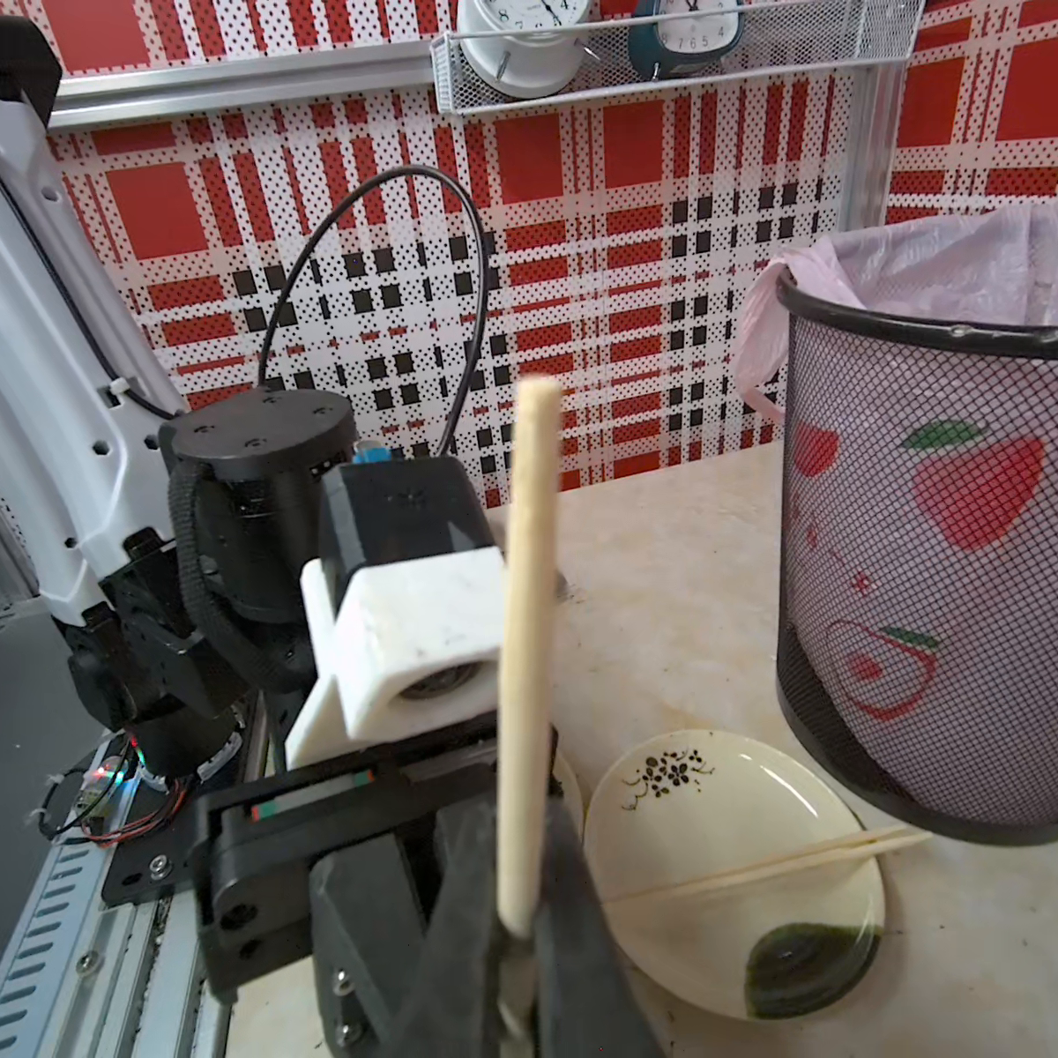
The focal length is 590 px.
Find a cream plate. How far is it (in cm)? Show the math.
Pixel: (712, 825)
Endpoints: (674, 996), (793, 758)
Apparent size = sqrt((793 - 674)**2 + (996 - 758)**2) = 266 px
True size ~ 15.0 cm
Depth = focal length * true size / apparent size = 590 * 15.0 / 266 = 33.3 cm
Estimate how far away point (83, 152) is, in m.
0.525
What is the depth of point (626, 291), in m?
0.704
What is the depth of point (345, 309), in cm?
63.5
